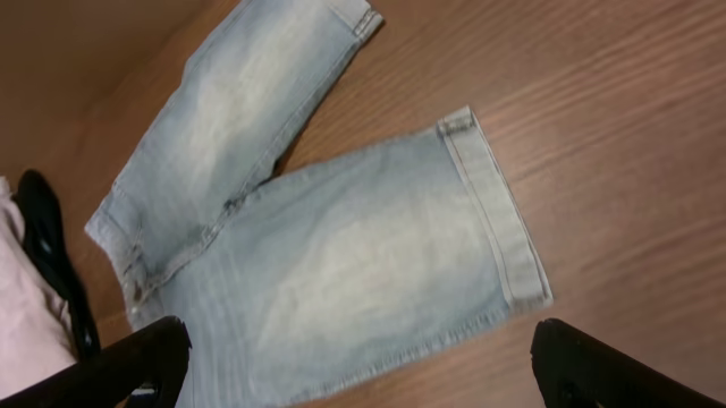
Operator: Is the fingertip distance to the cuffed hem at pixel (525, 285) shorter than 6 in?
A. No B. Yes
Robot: A
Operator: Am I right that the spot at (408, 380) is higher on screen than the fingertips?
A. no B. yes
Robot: A
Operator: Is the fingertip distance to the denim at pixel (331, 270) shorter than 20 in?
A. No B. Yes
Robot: B
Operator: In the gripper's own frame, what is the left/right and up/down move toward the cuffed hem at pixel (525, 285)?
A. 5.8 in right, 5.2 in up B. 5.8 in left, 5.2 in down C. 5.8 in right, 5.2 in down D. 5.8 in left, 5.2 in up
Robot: C
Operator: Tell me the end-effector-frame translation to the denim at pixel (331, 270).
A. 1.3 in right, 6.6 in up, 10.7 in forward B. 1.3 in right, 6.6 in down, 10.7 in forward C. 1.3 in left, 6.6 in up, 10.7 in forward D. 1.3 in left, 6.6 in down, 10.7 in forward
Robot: D
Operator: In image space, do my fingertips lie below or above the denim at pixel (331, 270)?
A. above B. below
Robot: B
